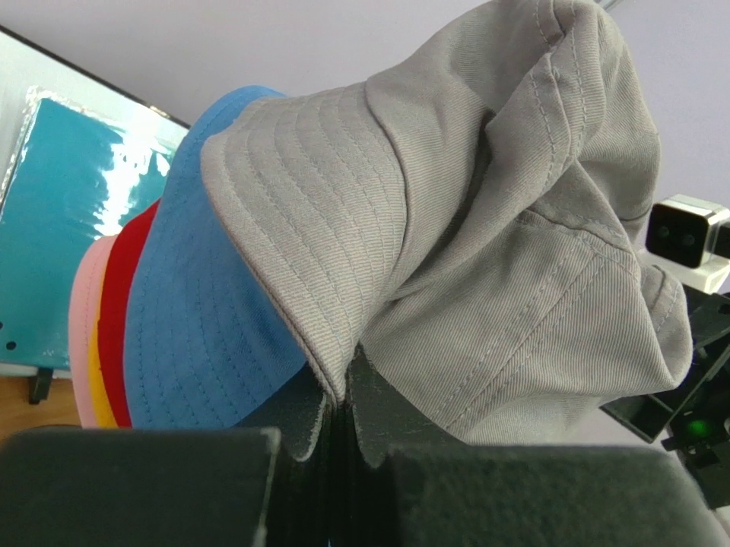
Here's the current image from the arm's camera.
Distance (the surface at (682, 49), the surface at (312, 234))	90.4 centimeters.
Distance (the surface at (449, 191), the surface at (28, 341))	44.6 centimeters.
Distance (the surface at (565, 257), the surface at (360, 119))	7.6 centimeters.
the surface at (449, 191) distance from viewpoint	13.5 centimeters.
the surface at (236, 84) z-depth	62.3 centimeters.
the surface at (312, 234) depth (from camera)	10.6 centimeters.
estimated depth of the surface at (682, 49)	78.0 centimeters.
